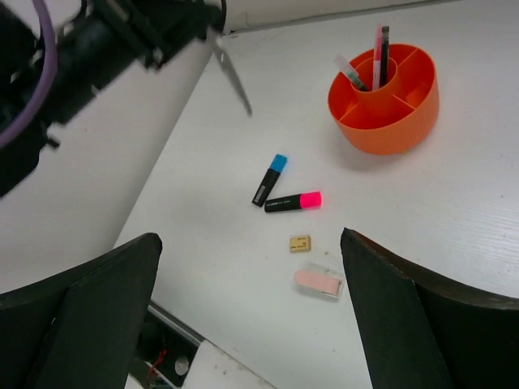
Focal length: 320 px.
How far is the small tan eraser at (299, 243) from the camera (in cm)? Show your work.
True size: about 3.4 cm
Endpoints: (289, 243), (310, 243)
Size in the image = 310 - 289 = 21 px
Distance = focal length * true size / size in the image = 320 * 3.4 / 21 = 51.8 cm
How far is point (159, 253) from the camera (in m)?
0.149
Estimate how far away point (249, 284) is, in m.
0.543
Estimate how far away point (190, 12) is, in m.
0.303
